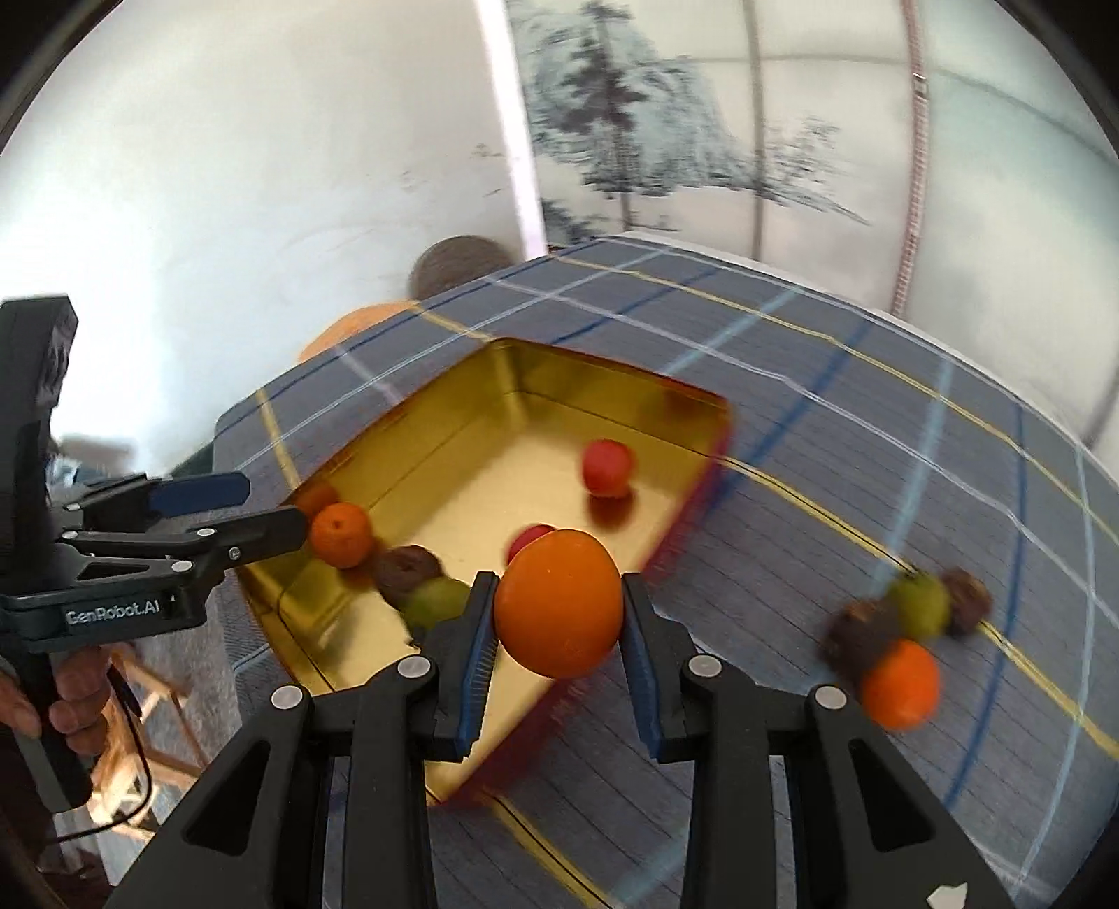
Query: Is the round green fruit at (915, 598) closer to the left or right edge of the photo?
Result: Right.
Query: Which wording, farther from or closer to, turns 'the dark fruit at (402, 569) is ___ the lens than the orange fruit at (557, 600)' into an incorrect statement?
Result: Closer to.
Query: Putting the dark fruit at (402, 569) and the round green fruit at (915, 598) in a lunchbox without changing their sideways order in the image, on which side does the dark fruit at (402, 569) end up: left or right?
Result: Left.
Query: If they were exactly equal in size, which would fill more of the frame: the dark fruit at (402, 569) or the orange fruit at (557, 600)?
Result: The orange fruit.
